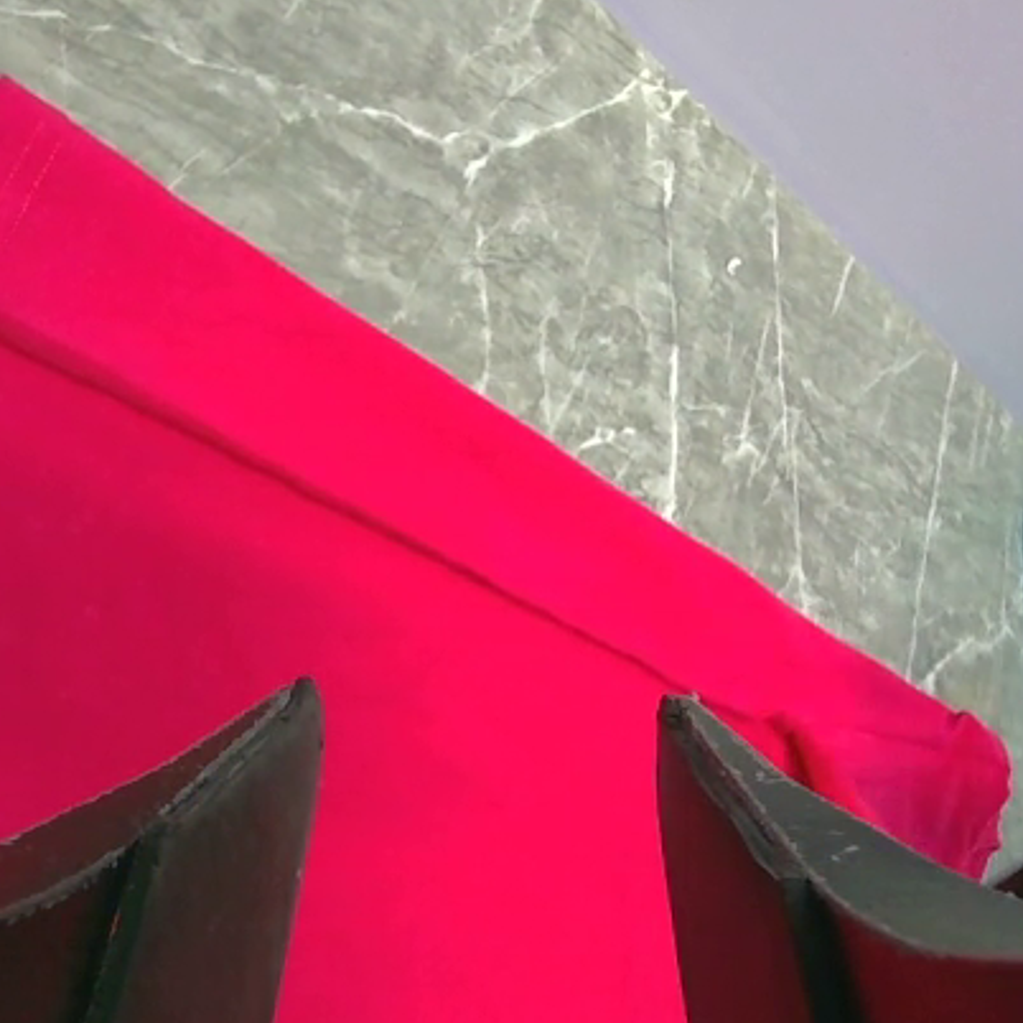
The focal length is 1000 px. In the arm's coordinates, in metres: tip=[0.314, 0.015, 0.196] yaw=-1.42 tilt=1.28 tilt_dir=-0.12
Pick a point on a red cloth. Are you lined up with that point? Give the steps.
Red cloth: at (90, 484)
Going straight down, the gripper lands at: (76, 789)
Error right in the picture ≈ -0.010 m
Error up in the picture ≈ 0.088 m
Picture right, in the arm's axes = (cos(yaw), sin(yaw)) = (cos(-1.42), sin(-1.42)) = (0.150, -0.989)
Picture up, in the arm's axes = (-sin(yaw), cos(yaw)) = (0.989, 0.150)
Move = error right × picture right + error up × picture up = -0.010 × (0.150, -0.989) + 0.088 × (0.989, 0.150) = (0.086, 0.023) m
Target = tip + move = (0.314, 0.015) + (0.086, 0.023) = (0.400, 0.038) m
Distance to move = √(0.086² + 0.023²) = 0.089 m
Lined up (within 0.02 m)? 0.089 ≥ 0.02, so no
